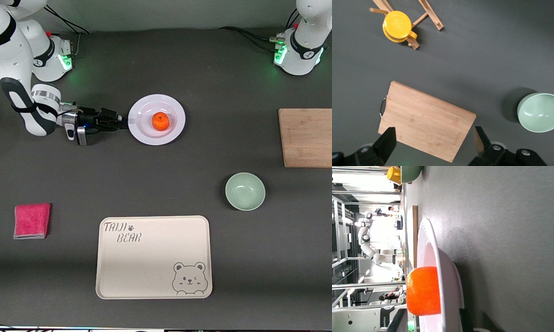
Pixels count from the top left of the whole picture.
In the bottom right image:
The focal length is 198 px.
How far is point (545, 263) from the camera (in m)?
0.095
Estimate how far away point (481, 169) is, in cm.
16.4
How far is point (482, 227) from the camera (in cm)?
16.5
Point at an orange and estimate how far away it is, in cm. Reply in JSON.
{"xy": [423, 290], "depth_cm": 21.7}
